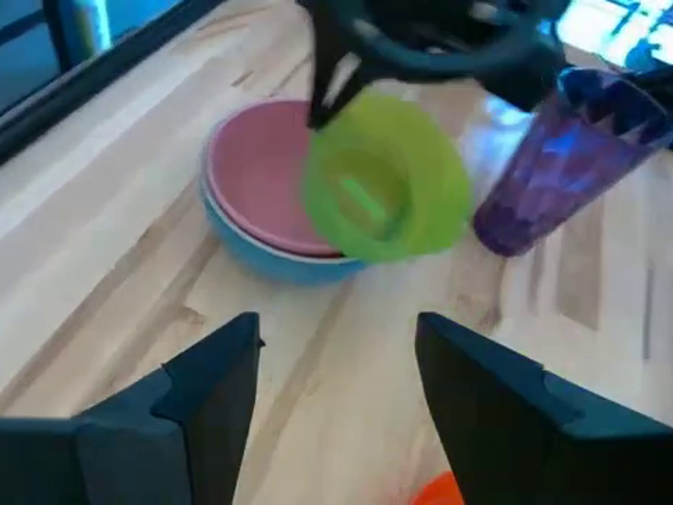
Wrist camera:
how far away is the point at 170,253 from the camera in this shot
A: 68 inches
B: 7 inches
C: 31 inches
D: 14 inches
D
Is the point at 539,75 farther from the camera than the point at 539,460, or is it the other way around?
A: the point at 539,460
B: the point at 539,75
B
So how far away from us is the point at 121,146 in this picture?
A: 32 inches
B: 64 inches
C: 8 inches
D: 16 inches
D
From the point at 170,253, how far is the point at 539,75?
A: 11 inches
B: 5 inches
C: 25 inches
A
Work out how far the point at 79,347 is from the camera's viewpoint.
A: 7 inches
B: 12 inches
B
